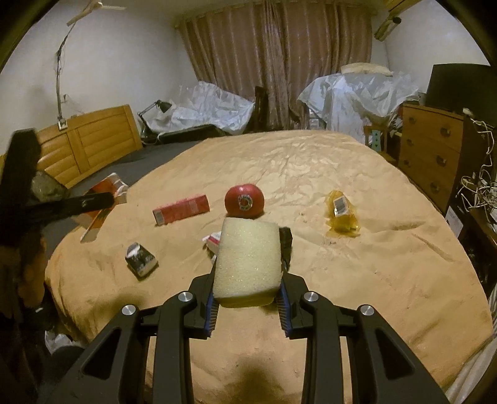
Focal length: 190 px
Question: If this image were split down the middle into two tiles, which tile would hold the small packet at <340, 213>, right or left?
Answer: Right.

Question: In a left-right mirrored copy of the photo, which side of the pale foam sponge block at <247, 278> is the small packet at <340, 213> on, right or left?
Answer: Left.

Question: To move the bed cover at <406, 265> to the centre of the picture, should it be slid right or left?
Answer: Left.

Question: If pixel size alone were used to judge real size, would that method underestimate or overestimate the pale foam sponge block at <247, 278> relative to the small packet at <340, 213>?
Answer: Overestimate.

